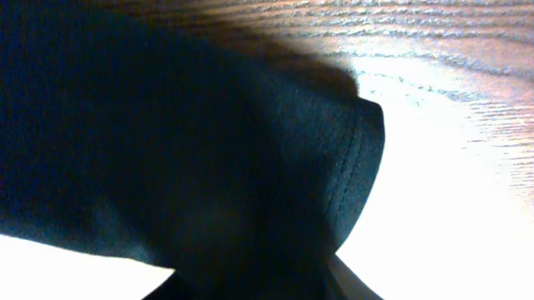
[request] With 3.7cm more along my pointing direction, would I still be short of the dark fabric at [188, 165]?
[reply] no
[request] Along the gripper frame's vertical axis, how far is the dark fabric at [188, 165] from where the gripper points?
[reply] Shift 1.0in up.
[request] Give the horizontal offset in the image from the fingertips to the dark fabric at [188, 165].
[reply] Looks like 1.1in to the left.
